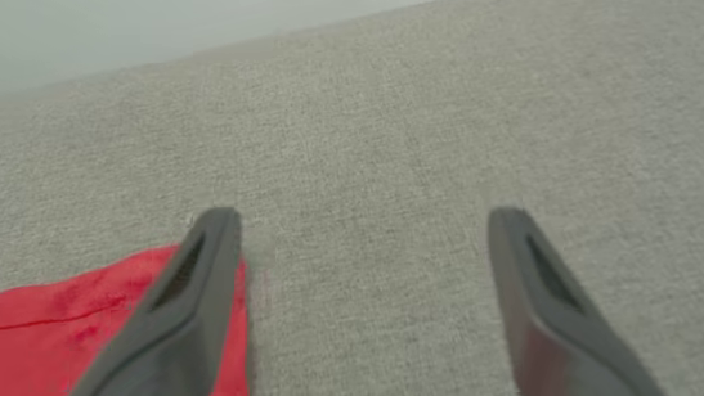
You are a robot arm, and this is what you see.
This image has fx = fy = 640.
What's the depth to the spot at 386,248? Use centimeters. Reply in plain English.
Estimated at 22.9 centimeters.
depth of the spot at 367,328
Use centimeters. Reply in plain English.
It's roughly 20.5 centimeters from the lens.
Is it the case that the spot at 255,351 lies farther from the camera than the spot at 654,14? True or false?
False.
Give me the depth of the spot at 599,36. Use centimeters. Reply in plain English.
Roughly 32.4 centimeters from the viewpoint.
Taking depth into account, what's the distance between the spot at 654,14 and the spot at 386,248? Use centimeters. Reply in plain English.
The distance is about 21.7 centimeters.
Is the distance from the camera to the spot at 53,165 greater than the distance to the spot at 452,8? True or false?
False.
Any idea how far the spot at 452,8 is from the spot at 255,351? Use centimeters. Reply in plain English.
26.5 centimeters or so.
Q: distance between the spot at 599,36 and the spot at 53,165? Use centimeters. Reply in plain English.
I get 28.3 centimeters.
